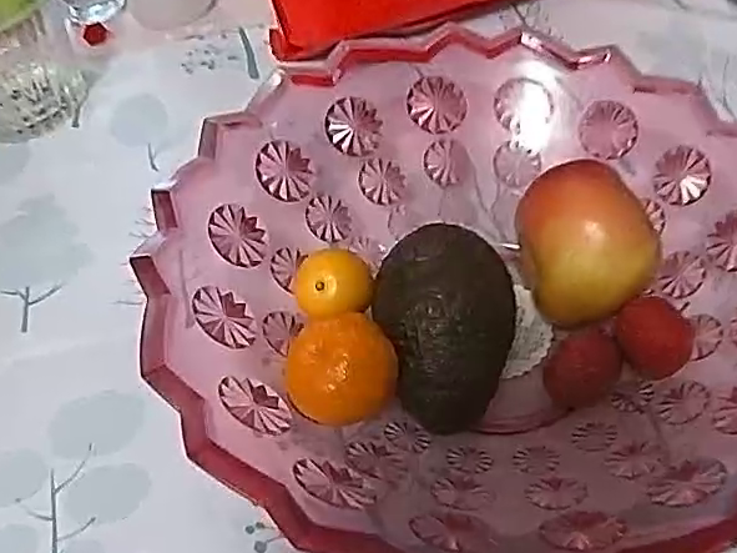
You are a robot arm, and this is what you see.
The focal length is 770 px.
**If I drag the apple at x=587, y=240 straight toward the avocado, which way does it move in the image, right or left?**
Left

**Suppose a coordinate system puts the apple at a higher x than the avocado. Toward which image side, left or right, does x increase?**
Right

